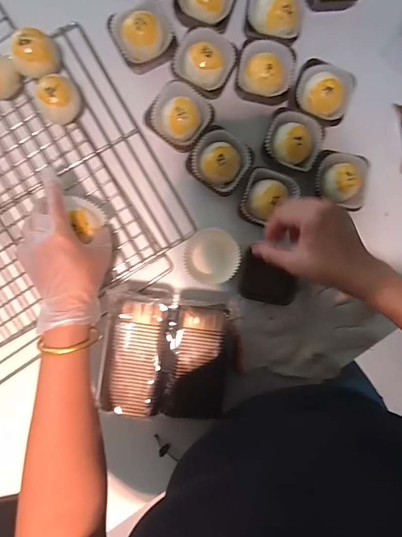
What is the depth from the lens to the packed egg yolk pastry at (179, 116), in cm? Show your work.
Edges: (198, 92), (161, 138)
True size across the line of sight ≈ 7.7 cm
Size in the image = sqrt((198 - 161)^2 + (138 - 92)^2) = 59 px
Focal length ≈ 350 px
Depth = focal length * true size / size in the image = 350 * 7.7 / 59 = 45.7 cm
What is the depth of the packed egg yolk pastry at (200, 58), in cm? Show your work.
Edges: (221, 34), (191, 85)
True size across the line of sight ≈ 7.5 cm
Size in the image = sqrt((221 - 191)^2 + (85 - 34)^2) = 59 px
Depth = focal length * true size / size in the image = 350 * 7.5 / 59 = 44.5 cm
